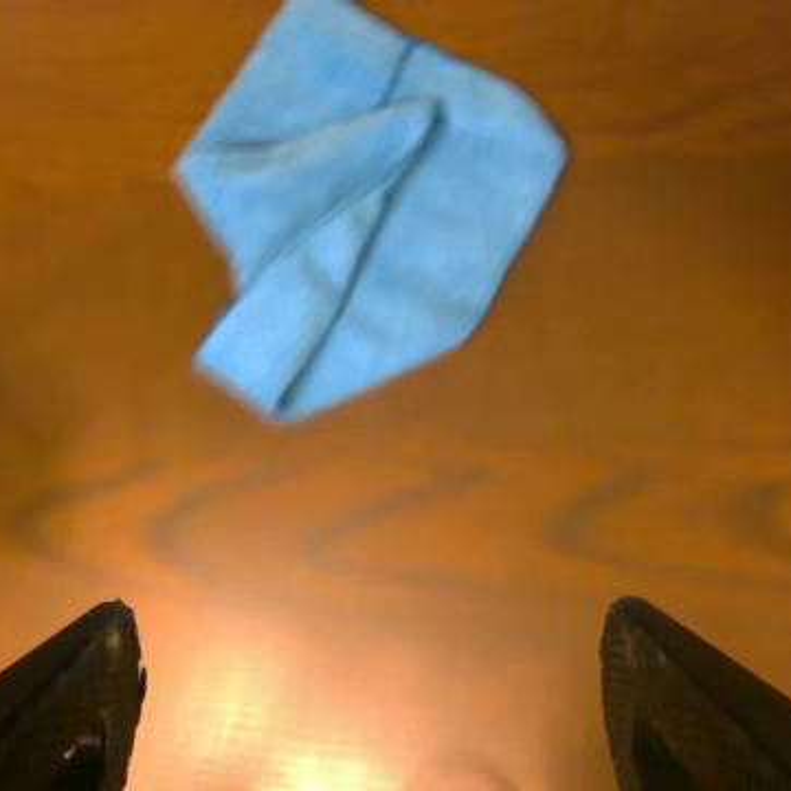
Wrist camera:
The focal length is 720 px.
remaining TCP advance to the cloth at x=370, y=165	0.363 m
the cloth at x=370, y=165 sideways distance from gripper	0.003 m to the right
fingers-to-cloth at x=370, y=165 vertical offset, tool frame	0.019 m up
